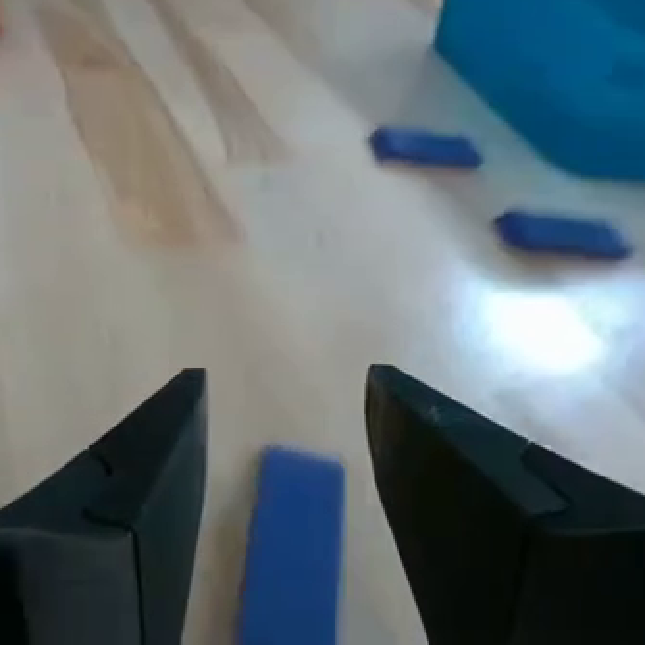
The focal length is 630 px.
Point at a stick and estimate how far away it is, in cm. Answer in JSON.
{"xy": [297, 511], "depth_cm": 14.1}
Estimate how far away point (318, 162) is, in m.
0.269
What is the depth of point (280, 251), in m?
0.218
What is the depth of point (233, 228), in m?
0.224
